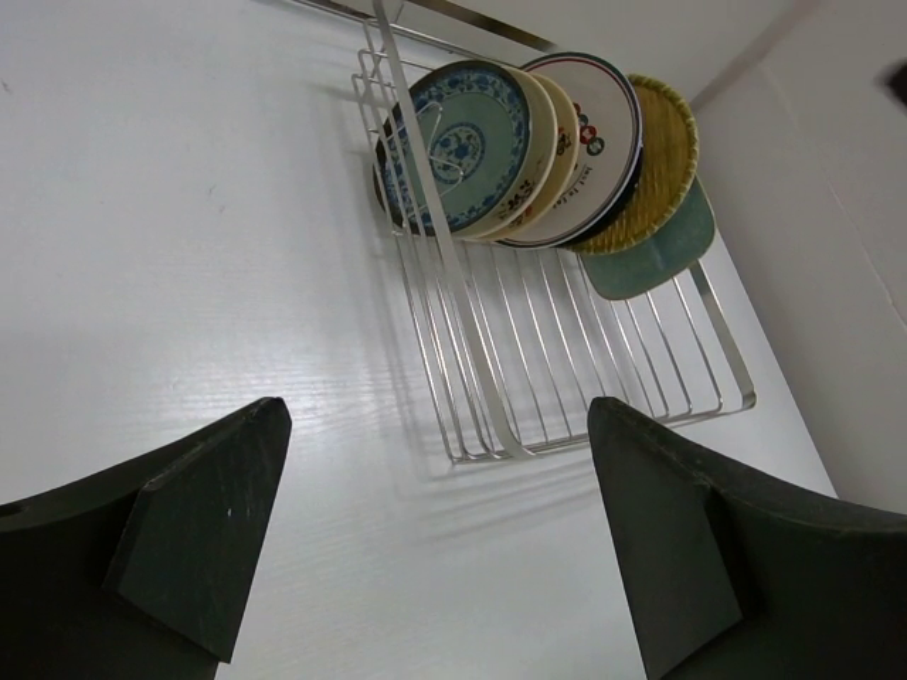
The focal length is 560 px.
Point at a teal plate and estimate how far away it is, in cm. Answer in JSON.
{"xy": [625, 275], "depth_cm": 54.4}
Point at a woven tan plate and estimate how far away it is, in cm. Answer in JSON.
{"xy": [669, 123], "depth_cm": 51.0}
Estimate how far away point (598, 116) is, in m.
0.469
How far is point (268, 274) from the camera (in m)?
0.406
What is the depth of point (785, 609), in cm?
6.2
